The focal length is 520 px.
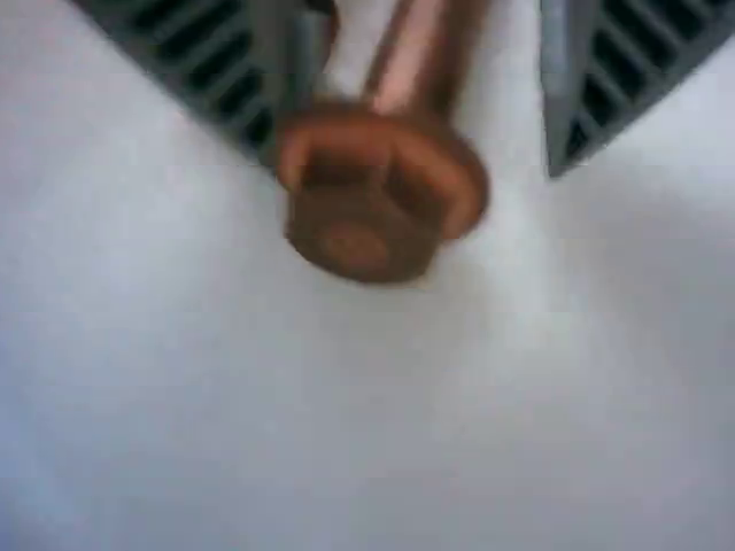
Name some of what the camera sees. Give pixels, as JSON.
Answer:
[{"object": "white paper", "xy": [346, 436]}, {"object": "copper bolt", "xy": [369, 195]}]

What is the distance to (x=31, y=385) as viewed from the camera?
0.139 metres

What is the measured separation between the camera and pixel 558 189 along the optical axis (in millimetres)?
107

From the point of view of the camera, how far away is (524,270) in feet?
0.383

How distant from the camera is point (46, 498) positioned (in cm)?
16.0
